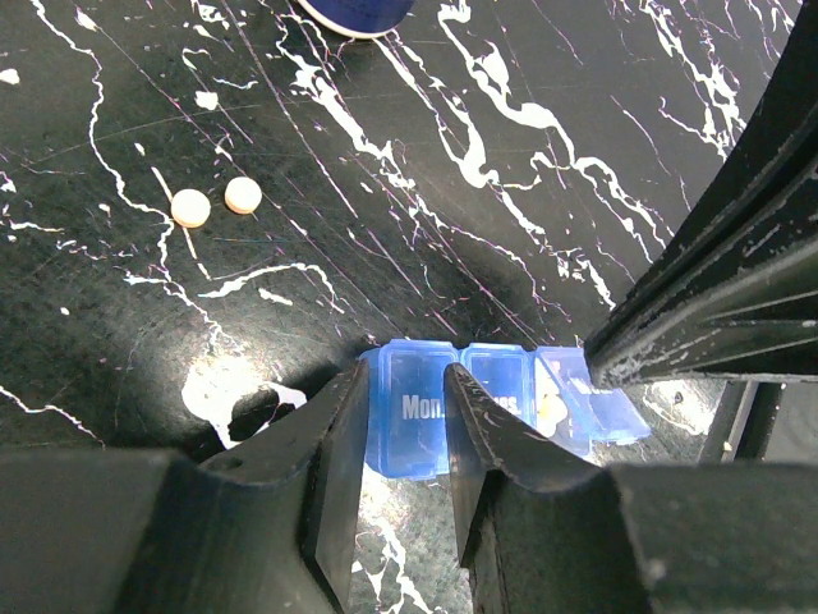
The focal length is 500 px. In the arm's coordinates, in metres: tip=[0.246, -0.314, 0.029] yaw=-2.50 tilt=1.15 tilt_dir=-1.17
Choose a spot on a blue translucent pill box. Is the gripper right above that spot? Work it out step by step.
Blue translucent pill box: at (543, 386)
Going straight down, the gripper lands at: (404, 376)
Gap right in the image ≈ 0.052 m
Gap up in the image ≈ -0.001 m
Image right, in the arm's axes = (cos(yaw), sin(yaw)) = (cos(-2.50), sin(-2.50)) = (-0.801, -0.598)
Image up, in the arm's axes = (-sin(yaw), cos(yaw)) = (0.598, -0.801)
Move = gap right · image right + gap up · image up = 0.052 · (-0.801, -0.598) + (-0.001) · (0.598, -0.801) = (-0.042, -0.030) m
Goal = tip + move = (0.246, -0.314) + (-0.042, -0.030) = (0.204, -0.344) m
Distance to move = √((-0.042)² + (-0.030)²) = 0.052 m
Lined up (within 0.02 m)? 0.052 ≥ 0.02, so no
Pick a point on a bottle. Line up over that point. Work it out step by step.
Bottle: at (381, 19)
Going straight down, the gripper lands at: (404, 376)
Gap right in the image ≈ -0.011 m
Gap up in the image ≈ 0.124 m
Image right, in the arm's axes = (cos(yaw), sin(yaw)) = (cos(-2.50), sin(-2.50)) = (-0.801, -0.598)
Image up, in the arm's axes = (-sin(yaw), cos(yaw)) = (0.598, -0.801)
Move = gap right · image right + gap up · image up = -0.011 · (-0.801, -0.598) + 0.124 · (0.598, -0.801) = (0.083, -0.093) m
Goal = tip + move = (0.246, -0.314) + (0.083, -0.093) = (0.329, -0.407) m
Distance to move = √(0.083² + (-0.093)²) = 0.125 m
Lined up before the move (within 0.02 m)? 0.125 ≥ 0.02, so no
